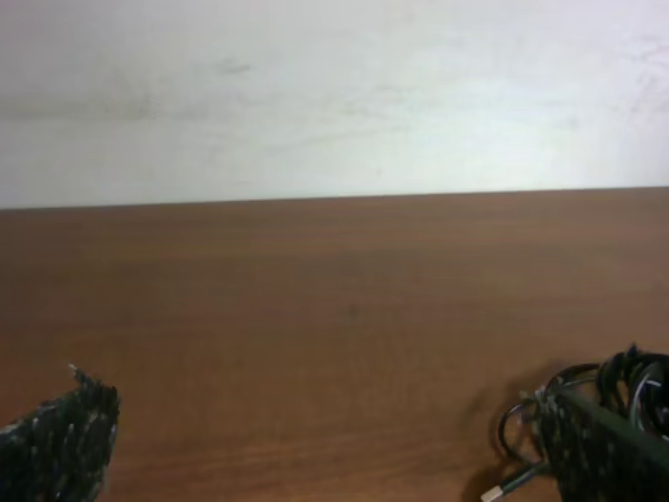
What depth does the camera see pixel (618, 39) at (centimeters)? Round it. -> About 57 centimeters
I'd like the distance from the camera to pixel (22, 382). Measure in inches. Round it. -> About 13 inches
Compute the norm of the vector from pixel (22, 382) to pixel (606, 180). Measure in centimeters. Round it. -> About 75 centimeters
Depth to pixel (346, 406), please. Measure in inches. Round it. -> About 12 inches
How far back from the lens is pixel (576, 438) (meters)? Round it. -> About 0.09 meters
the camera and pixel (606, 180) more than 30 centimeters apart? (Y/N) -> Y
